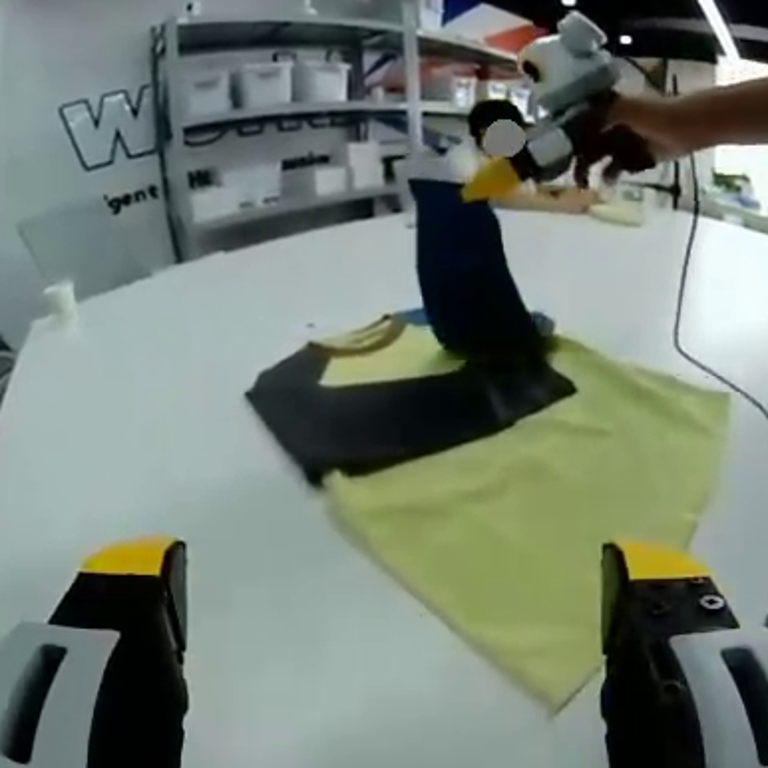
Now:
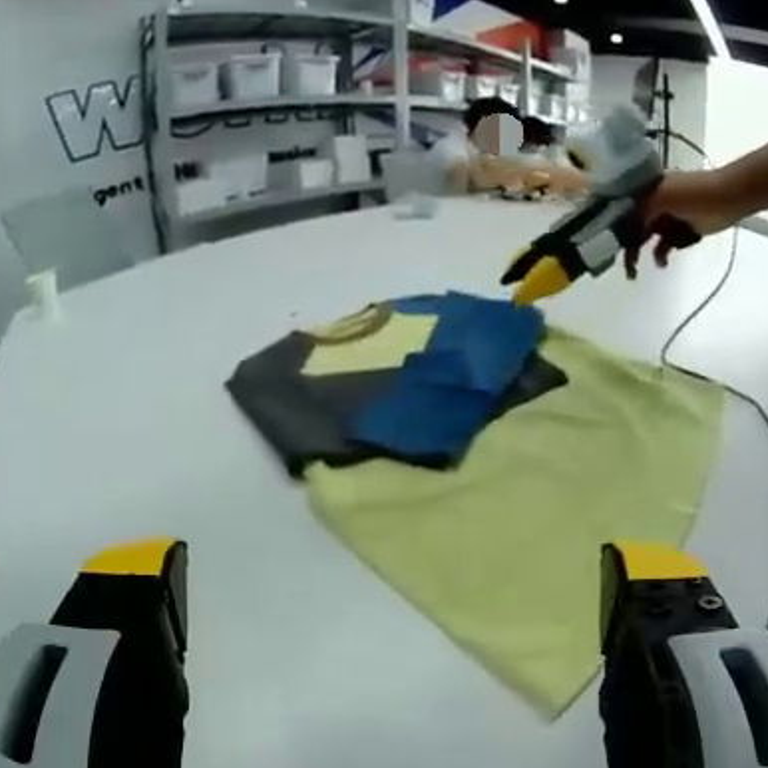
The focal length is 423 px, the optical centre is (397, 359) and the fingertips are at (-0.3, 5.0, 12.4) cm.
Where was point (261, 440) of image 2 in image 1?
[280, 450]
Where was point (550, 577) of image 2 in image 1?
[555, 581]
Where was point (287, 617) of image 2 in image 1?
[304, 618]
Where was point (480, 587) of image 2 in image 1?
[490, 591]
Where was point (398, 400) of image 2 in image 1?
[413, 410]
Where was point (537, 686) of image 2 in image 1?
[541, 686]
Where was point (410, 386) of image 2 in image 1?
[425, 397]
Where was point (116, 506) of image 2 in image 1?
[135, 513]
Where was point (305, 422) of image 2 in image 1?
[323, 432]
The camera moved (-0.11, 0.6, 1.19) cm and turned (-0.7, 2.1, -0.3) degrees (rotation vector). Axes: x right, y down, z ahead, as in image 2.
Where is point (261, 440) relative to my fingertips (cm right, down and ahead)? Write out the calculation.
Same point in image 1: (280, 450)
Lens distortion: small
With the camera's turn undone = (280, 450) rotated by (0.7, -2.1, 0.3) degrees = (263, 445)
Disparity in y = 445 - 440 = 5 px, too small to triangulate
Depth by eye ≈ 32.8 cm
Right of the camera ≈ -11.1 cm
Down from the camera ≈ 6.6 cm
From the fingertips = (right, down, depth) - fingertips = (-11.1, 6.6, 32.8) - (-0.3, 5.0, 12.4) = (-10.8, 1.6, 20.4) cm
Between the fingers? no
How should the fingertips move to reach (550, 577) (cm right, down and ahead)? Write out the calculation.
Same point in image 1: (555, 581)
Lens distortion: too large to triangulate
Depth by eye ≈ 21.0 cm
Right of the camera ≈ 8.8 cm
Down from the camera ≈ 12.7 cm
From the fingertips = (right, down, depth) - fingertips = (8.8, 12.7, 21.0) - (-0.3, 5.0, 12.4) = (9.1, 7.7, 8.6) cm
Between the fingers? no
